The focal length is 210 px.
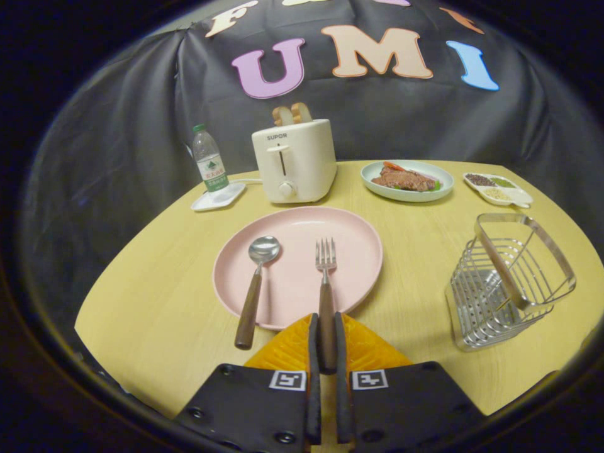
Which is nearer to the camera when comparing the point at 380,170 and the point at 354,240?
the point at 354,240

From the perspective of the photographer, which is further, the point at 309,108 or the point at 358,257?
the point at 309,108

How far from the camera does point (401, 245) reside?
0.840ft

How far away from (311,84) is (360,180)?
17.37 inches

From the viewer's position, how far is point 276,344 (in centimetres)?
9.7

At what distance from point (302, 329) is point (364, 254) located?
0.152m

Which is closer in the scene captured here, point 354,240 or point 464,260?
point 464,260

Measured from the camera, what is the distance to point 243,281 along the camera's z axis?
24.1cm

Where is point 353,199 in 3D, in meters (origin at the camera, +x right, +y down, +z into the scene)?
(0.100, -0.063, 0.396)

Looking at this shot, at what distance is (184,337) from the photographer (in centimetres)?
17.7

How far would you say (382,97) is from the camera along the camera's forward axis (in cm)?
50.1

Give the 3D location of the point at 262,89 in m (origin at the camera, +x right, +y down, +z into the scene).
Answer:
(-0.163, -0.565, 0.571)

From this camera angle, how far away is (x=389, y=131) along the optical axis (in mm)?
572

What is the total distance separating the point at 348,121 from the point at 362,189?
350 millimetres

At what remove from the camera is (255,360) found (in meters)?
0.080

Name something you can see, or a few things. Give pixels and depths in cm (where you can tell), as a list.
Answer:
- wire holder [503,282]
- pink plate [355,243]: 26.5 cm
- spoon [255,285]: 19.9 cm
- toaster [294,160]: 34.2 cm
- fork [325,285]
- table [160,302]: 22.9 cm

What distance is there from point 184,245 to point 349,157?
59.4cm

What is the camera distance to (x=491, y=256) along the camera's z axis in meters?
0.091
